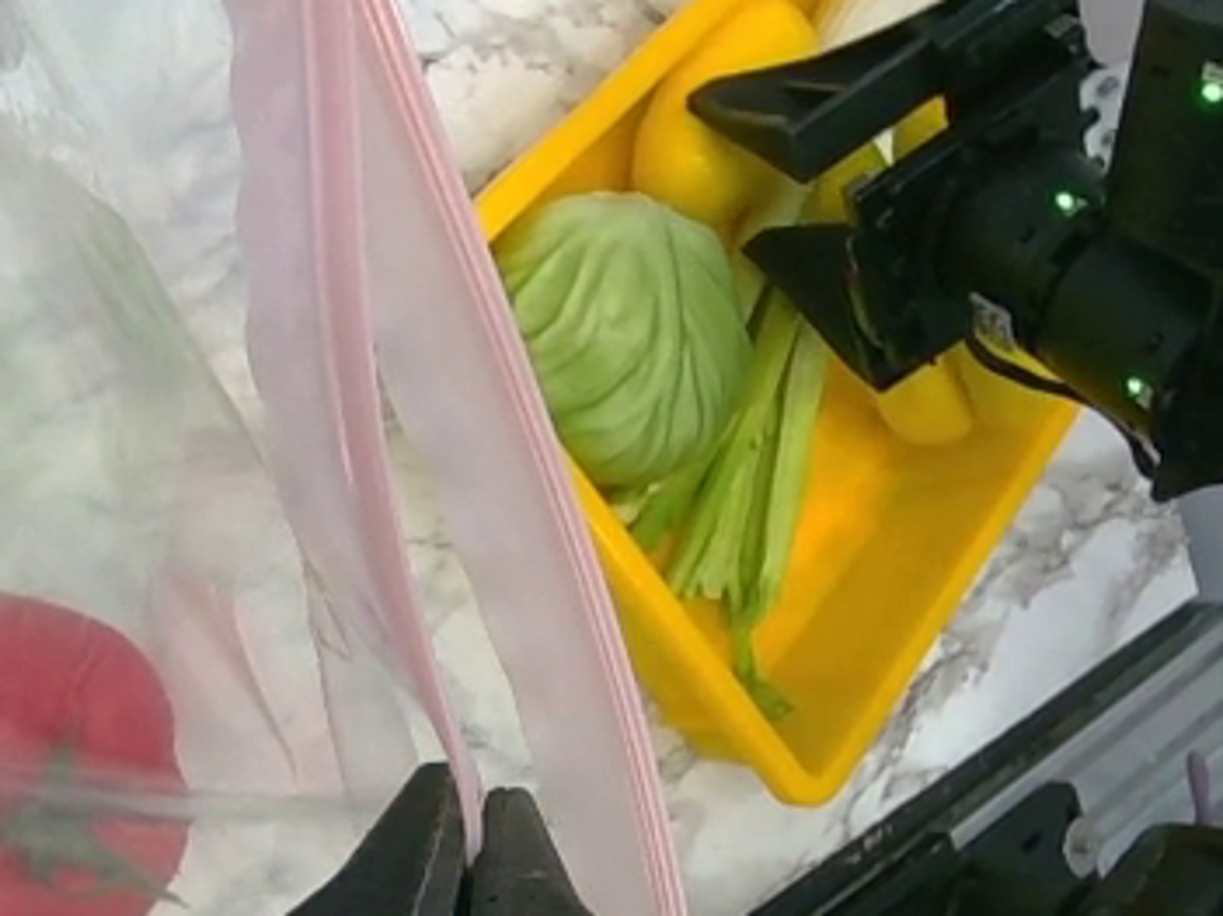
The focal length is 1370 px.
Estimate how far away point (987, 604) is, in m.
0.66
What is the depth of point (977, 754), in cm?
65.7
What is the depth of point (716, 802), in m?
0.56
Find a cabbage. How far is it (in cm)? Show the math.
Location: (621, 283)
Edges: (589, 196), (686, 465)
Size in pixels = sqrt((686 - 589)^2 + (465 - 196)^2) = 286 px
Actual size: about 9.2 cm
Distance from the camera = focal length * actual size / size in pixels = 1370 * 9.2 / 286 = 44.1 cm
